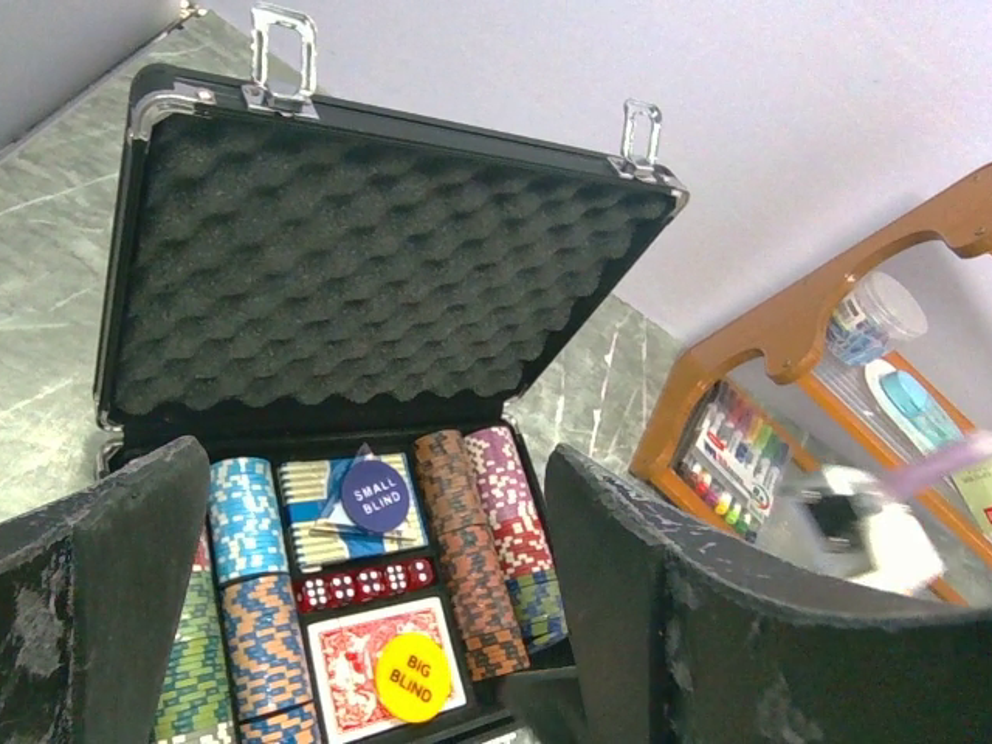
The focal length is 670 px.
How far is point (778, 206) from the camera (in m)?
0.589
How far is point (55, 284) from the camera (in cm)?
43.6
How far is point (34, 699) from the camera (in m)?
0.078
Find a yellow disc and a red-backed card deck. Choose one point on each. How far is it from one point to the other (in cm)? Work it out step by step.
Yellow disc: pixel (411, 675), depth: about 38.8 cm
Red-backed card deck: pixel (347, 639), depth: about 39.1 cm
Difference across the image: about 4.2 cm
Depth difference = 39.1 - 38.8 = 0.3 cm
Straight-line distance = sqrt(difference across the image^2 + depth difference^2) = sqrt(4.2^2 + 0.3^2) = 4.2 cm
